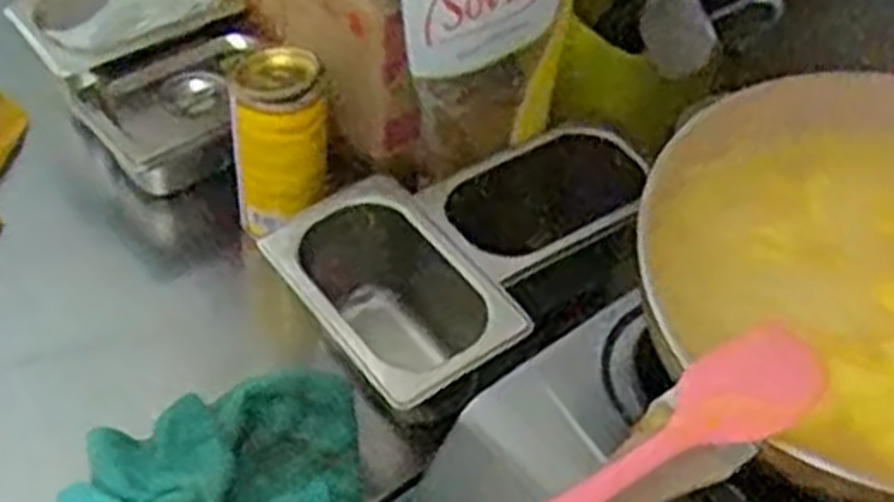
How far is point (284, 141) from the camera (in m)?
0.83
